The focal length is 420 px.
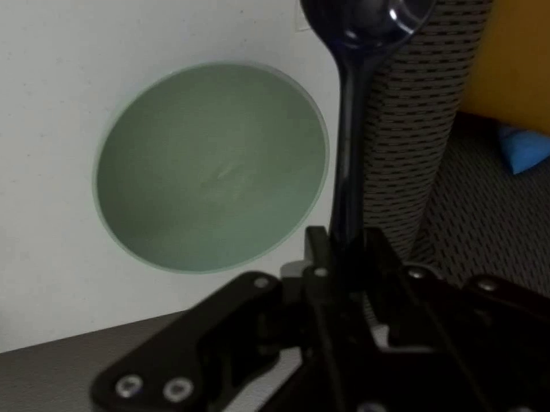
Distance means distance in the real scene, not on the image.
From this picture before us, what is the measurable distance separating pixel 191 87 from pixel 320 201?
6.91 inches

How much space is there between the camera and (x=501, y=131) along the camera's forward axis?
2.104ft

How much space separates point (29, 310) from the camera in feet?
1.163

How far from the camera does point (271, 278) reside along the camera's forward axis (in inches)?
4.77

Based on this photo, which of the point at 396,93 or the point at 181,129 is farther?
the point at 396,93

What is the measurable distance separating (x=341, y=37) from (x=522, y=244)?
1.883 ft

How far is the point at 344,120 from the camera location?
151mm

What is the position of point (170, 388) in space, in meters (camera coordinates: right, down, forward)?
(-0.021, 0.036, 0.082)

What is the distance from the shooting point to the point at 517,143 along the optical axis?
0.624 m

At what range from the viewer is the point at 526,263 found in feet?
1.943

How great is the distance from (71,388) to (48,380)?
0.031 meters

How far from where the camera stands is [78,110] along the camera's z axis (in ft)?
0.917

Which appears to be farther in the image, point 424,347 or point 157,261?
point 157,261

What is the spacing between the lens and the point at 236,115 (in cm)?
31.0

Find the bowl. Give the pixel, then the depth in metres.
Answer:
(212, 166), 0.328 metres

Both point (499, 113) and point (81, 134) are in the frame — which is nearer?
point (81, 134)

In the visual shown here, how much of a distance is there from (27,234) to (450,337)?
0.316 metres

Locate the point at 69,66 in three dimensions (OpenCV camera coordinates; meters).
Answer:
(-0.129, -0.088, 0.263)
